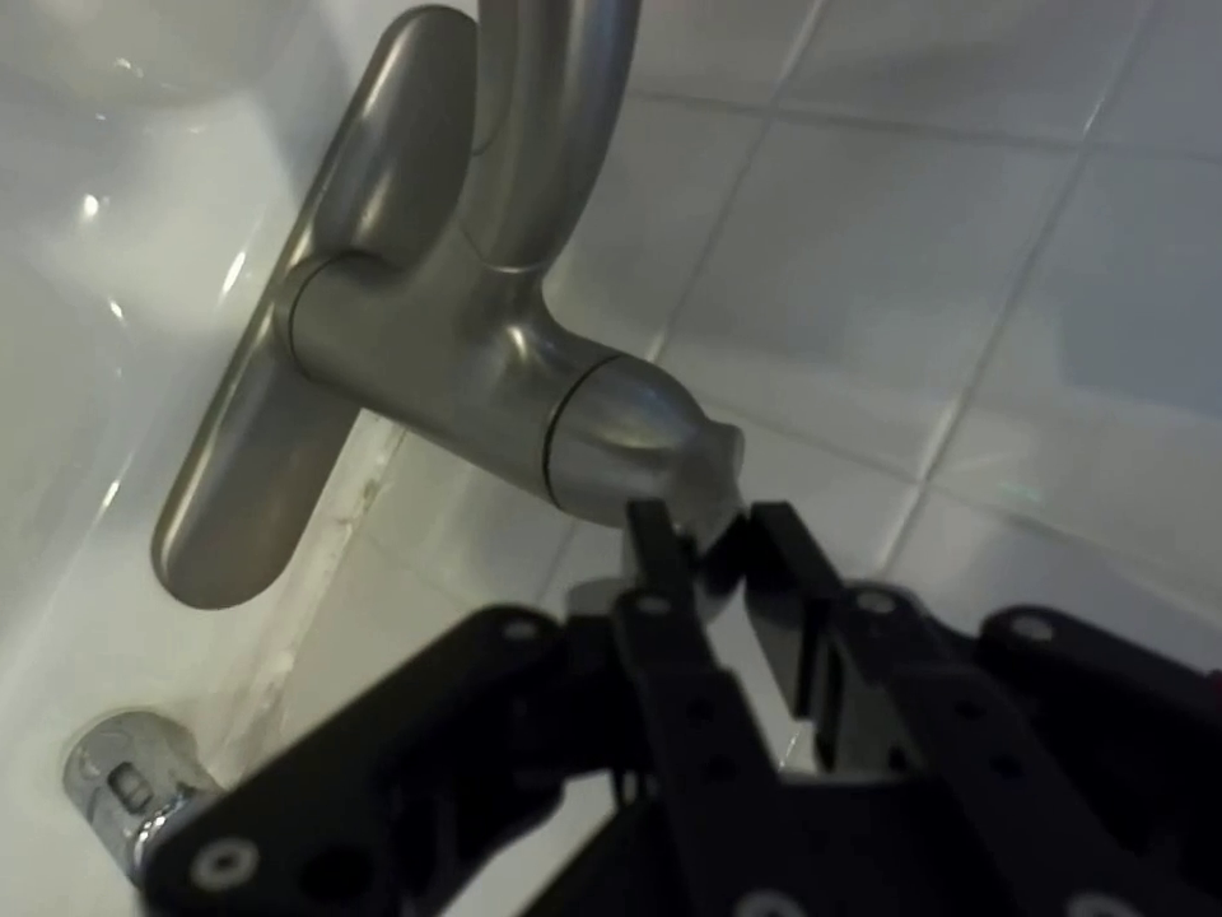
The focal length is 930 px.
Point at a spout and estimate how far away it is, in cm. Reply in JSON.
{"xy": [551, 46], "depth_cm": 18.0}
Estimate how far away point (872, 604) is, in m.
0.127
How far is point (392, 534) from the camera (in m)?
0.410
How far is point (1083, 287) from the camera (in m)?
0.271
